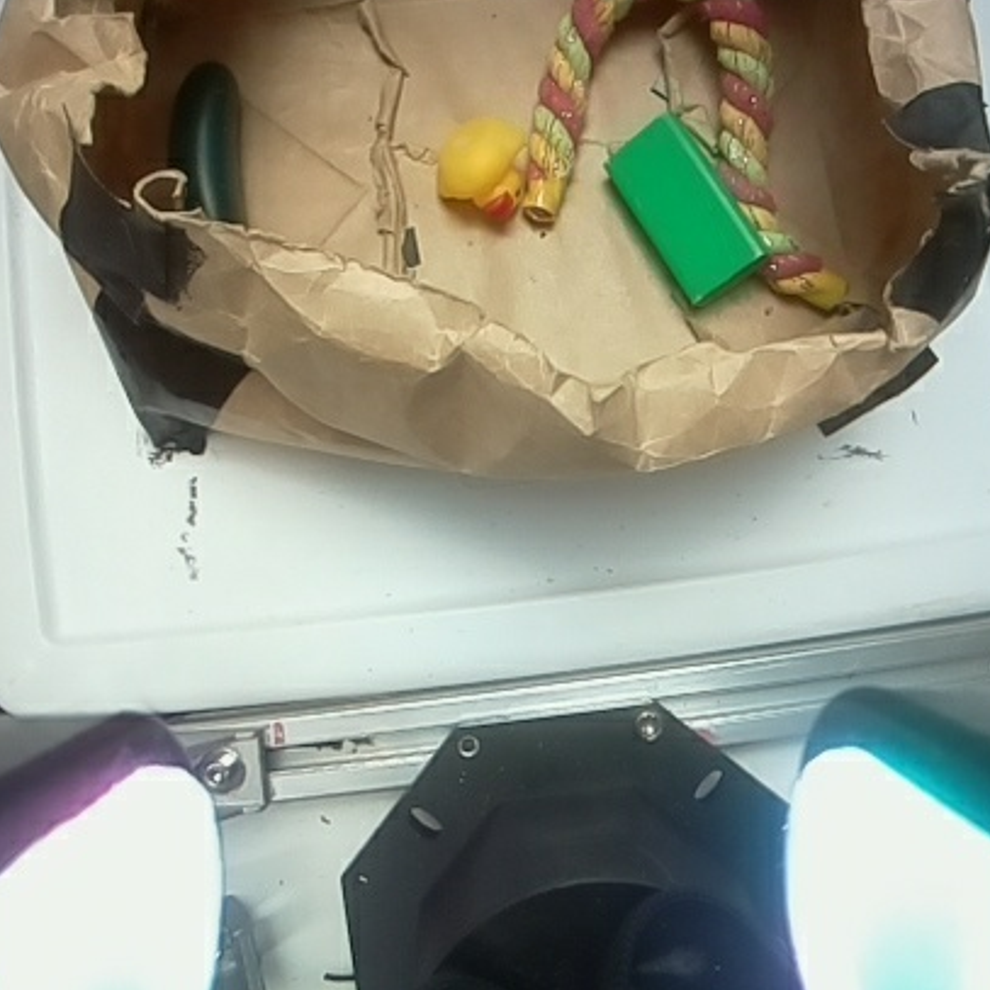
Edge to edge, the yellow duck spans 30 mm.
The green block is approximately 28 mm in width.
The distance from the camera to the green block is 271 mm.
